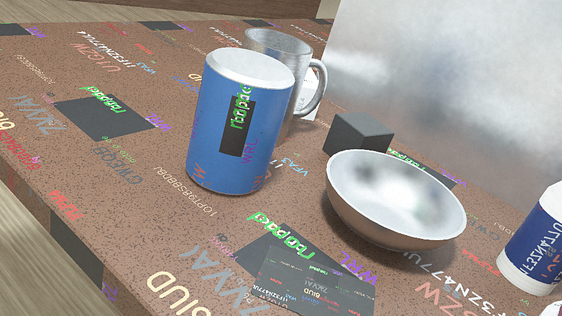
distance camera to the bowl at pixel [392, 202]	0.43 m
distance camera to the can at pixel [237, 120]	0.33 m
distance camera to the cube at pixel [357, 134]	0.45 m
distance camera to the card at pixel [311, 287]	0.31 m
